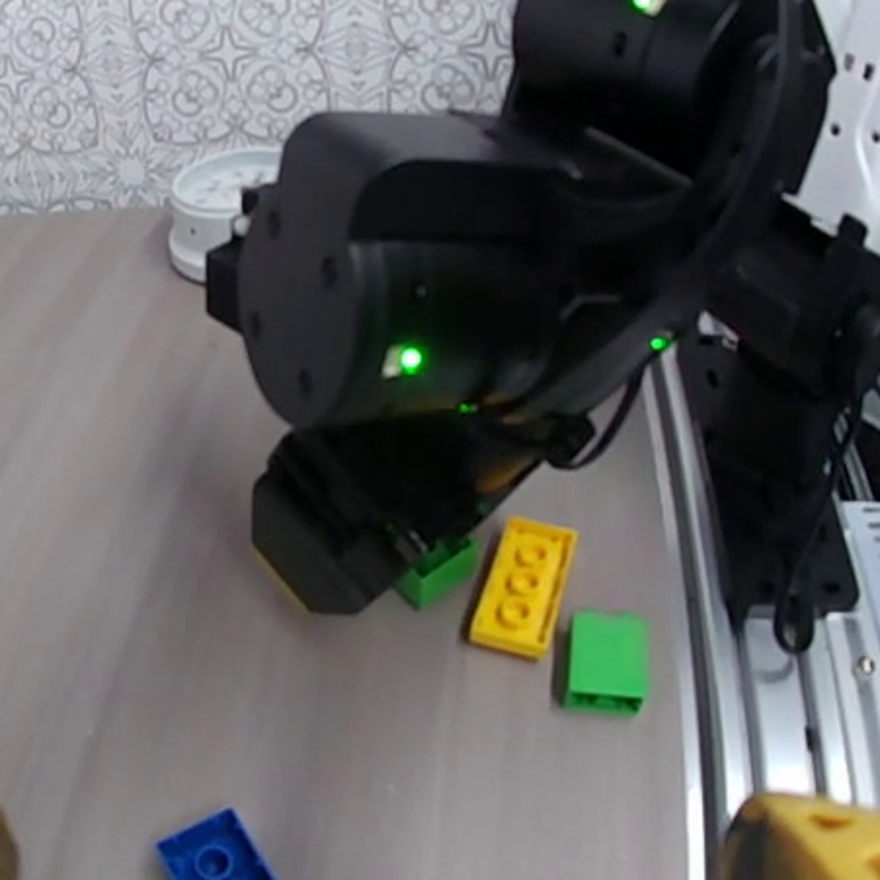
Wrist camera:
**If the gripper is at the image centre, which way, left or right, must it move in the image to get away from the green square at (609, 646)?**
Left.

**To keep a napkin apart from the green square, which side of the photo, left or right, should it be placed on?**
Left.

